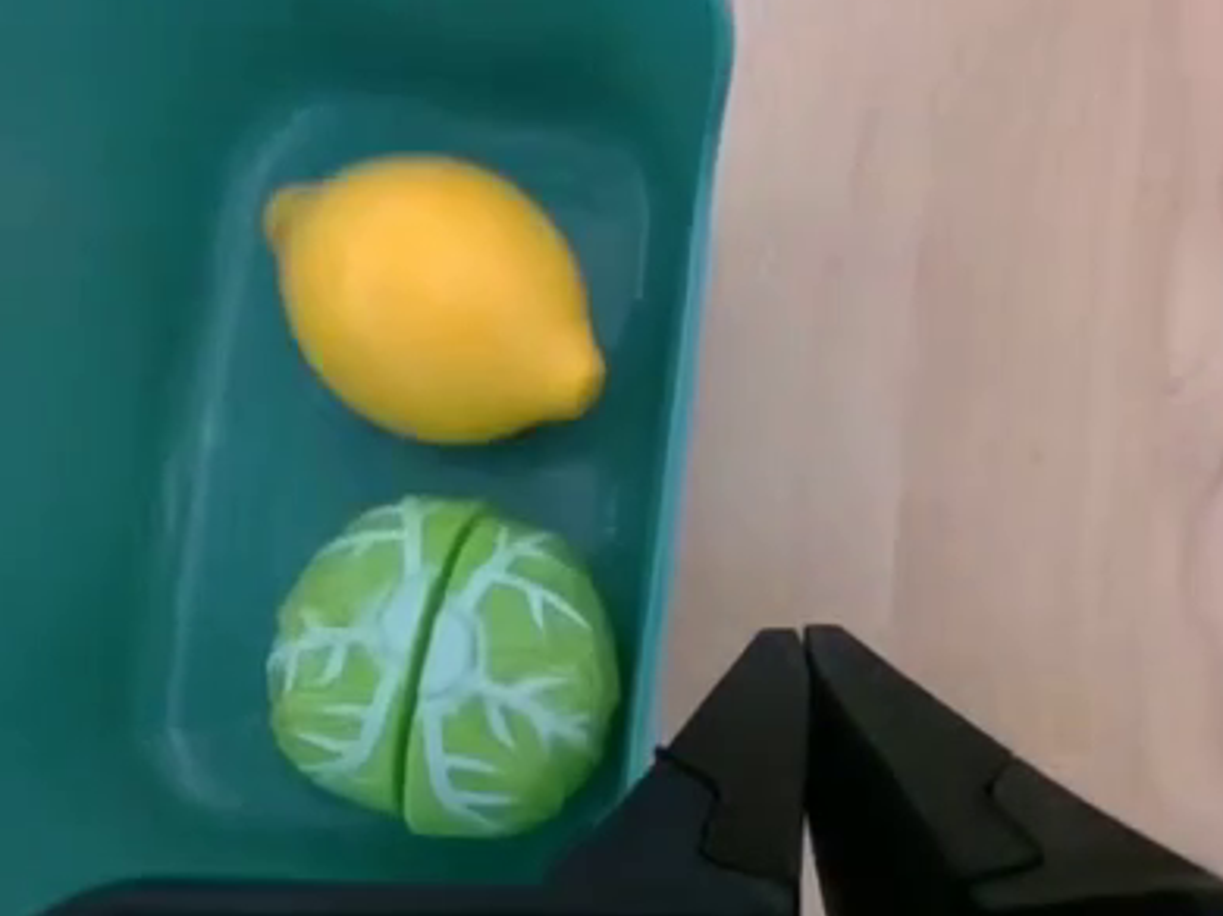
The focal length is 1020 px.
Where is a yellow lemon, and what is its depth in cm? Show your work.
Location: (431, 274)
Edges: (400, 158), (471, 441)
Size in pixels = √((471 − 400)² + (441 − 158)²) = 292 px
True size ≈ 4.4 cm
Distance from the camera = focal length × true size ÷ size in pixels = 1020 × 4.4 ÷ 292 = 15.4 cm
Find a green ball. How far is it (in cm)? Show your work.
Location: (446, 694)
Edges: (292, 592), (606, 742)
Size in pixels = √((606 − 292)² + (742 − 592)²) = 348 px
True size ≈ 5.1 cm
Distance from the camera = focal length × true size ÷ size in pixels = 1020 × 5.1 ÷ 348 = 14.9 cm
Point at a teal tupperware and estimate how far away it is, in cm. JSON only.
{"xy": [111, 468], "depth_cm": 17.5}
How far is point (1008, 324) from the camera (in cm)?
18.9
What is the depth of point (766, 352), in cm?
18.9
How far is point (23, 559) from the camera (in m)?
0.158
